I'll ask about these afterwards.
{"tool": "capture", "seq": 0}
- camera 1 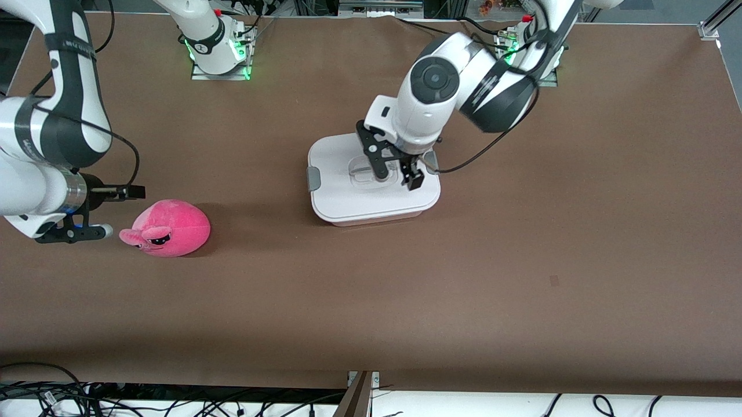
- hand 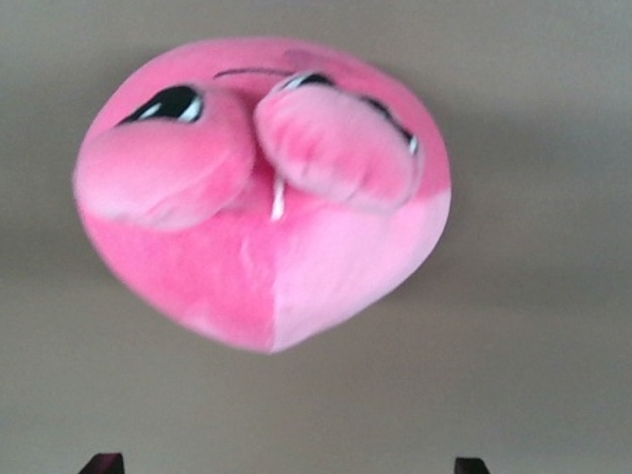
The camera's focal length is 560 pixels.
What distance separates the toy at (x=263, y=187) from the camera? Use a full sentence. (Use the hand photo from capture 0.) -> The range from the camera to the toy at (x=263, y=187) is 0.206 m.
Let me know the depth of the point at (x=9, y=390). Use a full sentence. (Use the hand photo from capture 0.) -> The depth of the point at (x=9, y=390) is 0.416 m.
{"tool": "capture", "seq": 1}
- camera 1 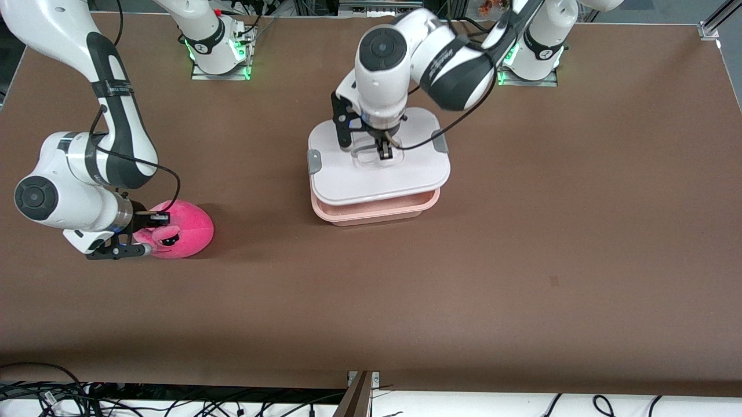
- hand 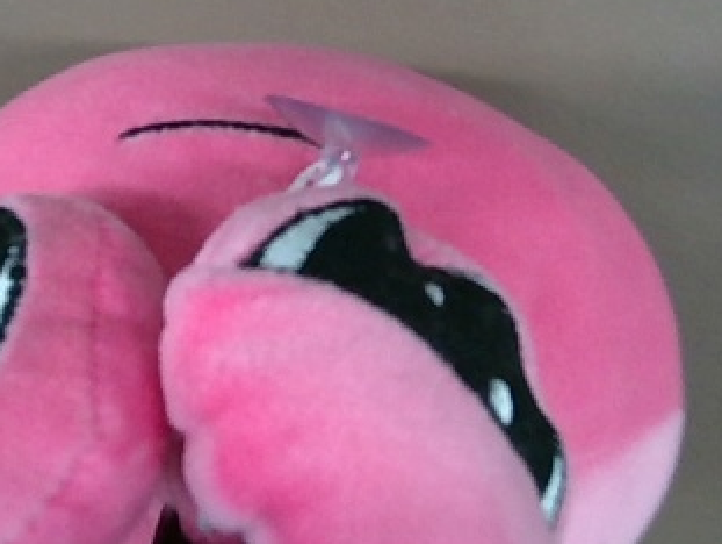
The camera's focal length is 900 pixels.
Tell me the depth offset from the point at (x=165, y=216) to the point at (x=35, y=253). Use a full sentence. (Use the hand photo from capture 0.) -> The offset in depth of the point at (x=35, y=253) relative to the point at (x=165, y=216) is 0.209 m.
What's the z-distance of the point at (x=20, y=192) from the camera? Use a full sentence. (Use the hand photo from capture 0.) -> The distance between the lens and the point at (x=20, y=192) is 0.360 m.
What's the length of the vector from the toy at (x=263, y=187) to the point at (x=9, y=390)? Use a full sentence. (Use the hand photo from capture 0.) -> The direct distance between the toy at (x=263, y=187) and the point at (x=9, y=390) works out to 0.326 m.
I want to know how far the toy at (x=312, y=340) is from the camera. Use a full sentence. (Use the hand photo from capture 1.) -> The range from the camera to the toy at (x=312, y=340) is 0.092 m.
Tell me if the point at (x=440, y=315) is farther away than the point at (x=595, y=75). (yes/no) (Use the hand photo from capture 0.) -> Yes
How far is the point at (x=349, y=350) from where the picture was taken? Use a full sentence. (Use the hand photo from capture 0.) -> Seen from the camera, the point at (x=349, y=350) lies at a depth of 0.407 m.
